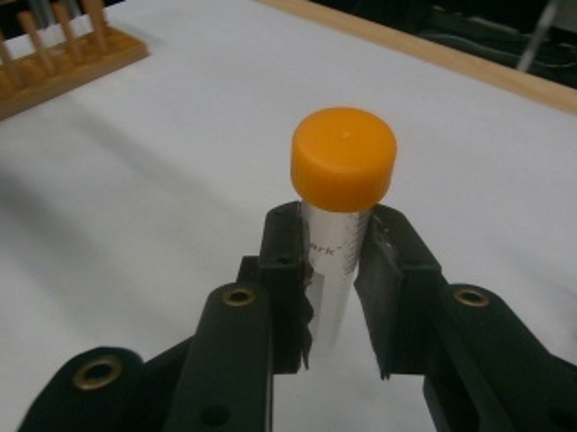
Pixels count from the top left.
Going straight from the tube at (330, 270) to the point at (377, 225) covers 1.4 cm.
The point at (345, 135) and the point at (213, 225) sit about 23.0 cm from each other.
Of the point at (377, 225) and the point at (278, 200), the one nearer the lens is the point at (377, 225).
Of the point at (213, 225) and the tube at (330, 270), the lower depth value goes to the tube at (330, 270).
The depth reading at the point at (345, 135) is 6.1 cm.
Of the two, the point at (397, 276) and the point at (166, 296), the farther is the point at (166, 296).
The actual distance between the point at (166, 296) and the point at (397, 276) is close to 19.9 cm.
